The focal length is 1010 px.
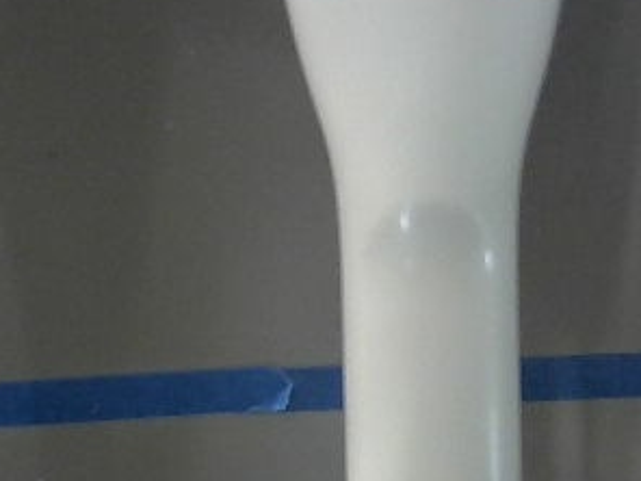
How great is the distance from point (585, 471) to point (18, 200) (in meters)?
0.12

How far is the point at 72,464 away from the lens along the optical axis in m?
0.21

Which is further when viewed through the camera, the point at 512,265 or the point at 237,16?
the point at 237,16

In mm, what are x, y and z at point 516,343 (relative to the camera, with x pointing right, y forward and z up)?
(27, 140, -14)

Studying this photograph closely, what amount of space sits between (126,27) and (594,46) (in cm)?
8.2

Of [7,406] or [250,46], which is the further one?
[7,406]

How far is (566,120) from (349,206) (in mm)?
62

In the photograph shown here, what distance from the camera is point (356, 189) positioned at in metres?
0.14

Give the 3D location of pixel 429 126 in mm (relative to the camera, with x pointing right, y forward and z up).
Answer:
(15, 136, 15)

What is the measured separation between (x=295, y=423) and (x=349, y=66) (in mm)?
86

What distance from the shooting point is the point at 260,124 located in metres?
0.19

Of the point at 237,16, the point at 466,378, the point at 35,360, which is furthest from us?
the point at 35,360

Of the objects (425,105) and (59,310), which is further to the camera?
(59,310)

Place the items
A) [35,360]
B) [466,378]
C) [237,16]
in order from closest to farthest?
[466,378]
[237,16]
[35,360]

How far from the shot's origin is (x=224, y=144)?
0.19 m

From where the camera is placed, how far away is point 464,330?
0.14 m

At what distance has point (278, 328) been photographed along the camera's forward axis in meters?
0.20

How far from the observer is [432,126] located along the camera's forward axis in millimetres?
136

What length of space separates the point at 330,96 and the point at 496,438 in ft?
0.17

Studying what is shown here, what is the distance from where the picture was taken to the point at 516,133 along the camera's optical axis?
14.1 cm

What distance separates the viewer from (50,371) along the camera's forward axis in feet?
0.67

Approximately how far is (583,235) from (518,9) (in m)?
0.07

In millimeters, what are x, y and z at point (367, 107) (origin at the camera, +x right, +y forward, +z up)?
(6, 139, 18)
